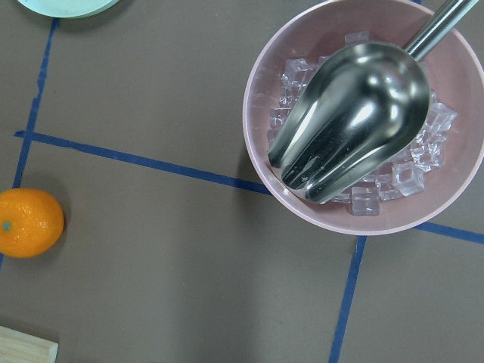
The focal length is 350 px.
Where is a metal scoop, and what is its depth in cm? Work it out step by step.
Location: (361, 109)
Opposite edges: (330, 57), (423, 122)
Span in the image = sqrt((423 - 330)**2 + (122 - 57)**2) = 113 px
Actual span ~ 9.2 cm
Distance = focal length * actual span / span in the image = 350 * 9.2 / 113 = 28.5 cm
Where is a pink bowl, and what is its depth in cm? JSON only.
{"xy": [314, 33], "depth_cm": 32.7}
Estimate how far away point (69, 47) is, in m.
0.417
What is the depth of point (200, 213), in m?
0.398
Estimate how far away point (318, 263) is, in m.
0.384
